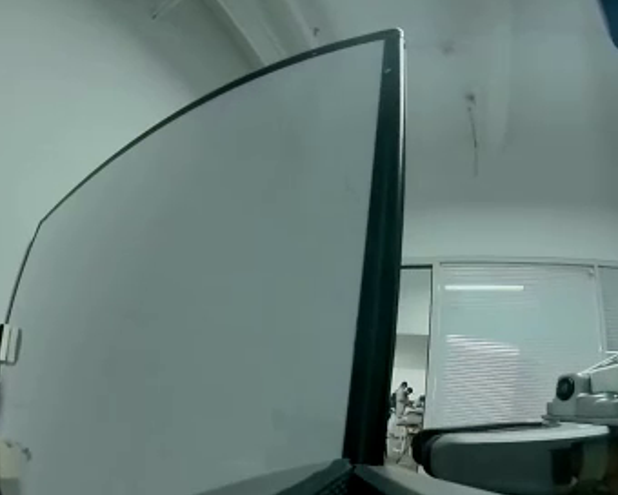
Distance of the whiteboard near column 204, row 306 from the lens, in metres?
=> 0.196 metres from the camera.
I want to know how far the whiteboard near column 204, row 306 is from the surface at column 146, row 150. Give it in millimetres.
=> 379 millimetres or so.
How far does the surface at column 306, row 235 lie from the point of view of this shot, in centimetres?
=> It's 19.5 centimetres away.
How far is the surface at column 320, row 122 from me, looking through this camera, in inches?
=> Its depth is about 10.1 inches.
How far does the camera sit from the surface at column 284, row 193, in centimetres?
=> 22.3 centimetres or so.
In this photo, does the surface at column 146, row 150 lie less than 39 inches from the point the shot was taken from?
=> yes
